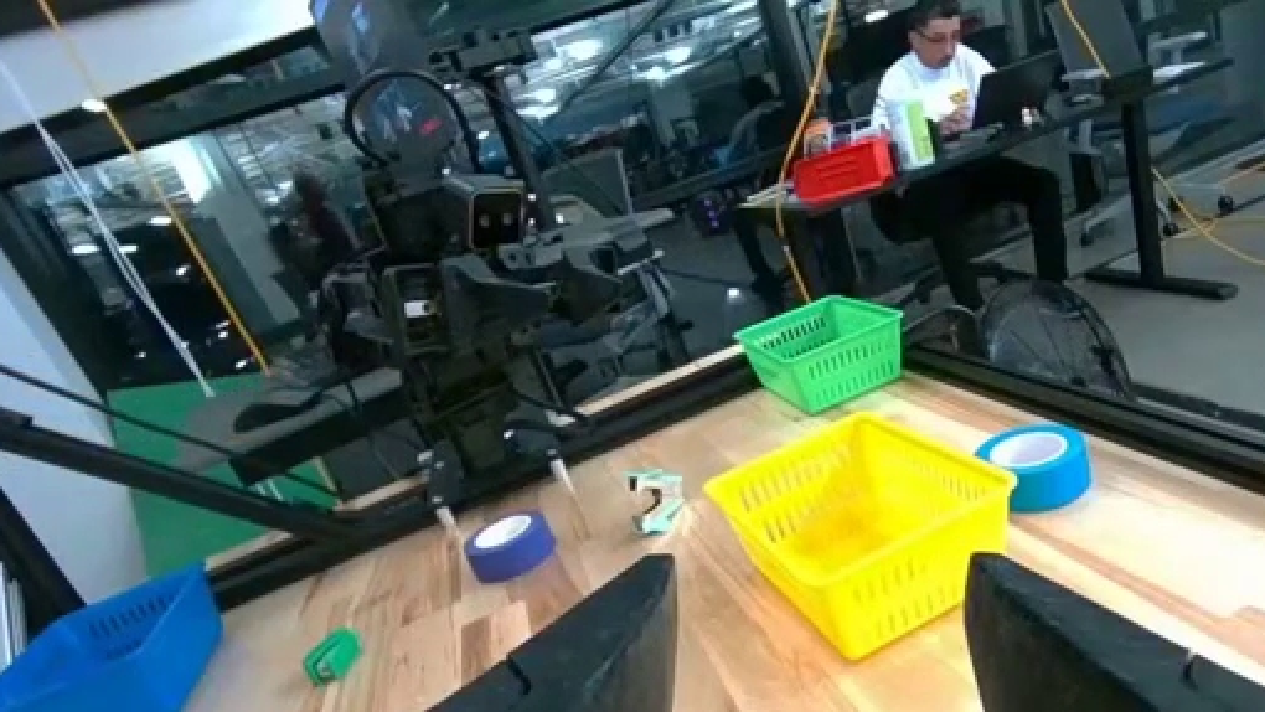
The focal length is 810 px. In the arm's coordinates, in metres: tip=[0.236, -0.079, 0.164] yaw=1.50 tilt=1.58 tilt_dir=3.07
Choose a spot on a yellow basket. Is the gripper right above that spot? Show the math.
Yellow basket: at (866, 509)
Where the gripper would land: below the picture
Gap right in the picture ≈ 0.008 m
Gap up in the picture ≈ 0.356 m
Picture right, in the arm's axes = (cos(yaw), sin(yaw)) = (cos(1.50), sin(1.50)) = (0.071, 0.997)
Picture up, in the arm's axes = (-sin(yaw), cos(yaw)) = (-0.997, 0.071)
Move = gap right · picture right + gap up · picture up = 0.008 · (0.071, 0.997) + 0.356 · (-0.997, 0.071) = (-0.354, 0.033) m
Goal = tip + move = (0.236, -0.079) + (-0.354, 0.033) = (-0.118, -0.046) m
Distance to move = √((-0.354)² + 0.033²) = 0.356 m
Lined up (within 0.02 m)? 0.356 ≥ 0.02, so no
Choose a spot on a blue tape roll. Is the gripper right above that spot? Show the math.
Blue tape roll: at (1043, 450)
Where the gripper would land: below the picture
Gap right in the picture ≈ 0.116 m
Gap up in the picture ≈ 0.347 m
Picture right, in the arm's axes = (cos(yaw), sin(yaw)) = (cos(1.50), sin(1.50)) = (0.071, 0.997)
Picture up, in the arm's axes = (-sin(yaw), cos(yaw)) = (-0.997, 0.071)
Move = gap right · picture right + gap up · picture up = 0.116 · (0.071, 0.997) + 0.347 · (-0.997, 0.071) = (-0.338, 0.140) m
Goal = tip + move = (0.236, -0.079) + (-0.338, 0.140) = (-0.102, 0.061) m
Distance to move = √((-0.338)² + 0.140²) = 0.366 m
Lined up (within 0.02 m)? 0.366 ≥ 0.02, so no
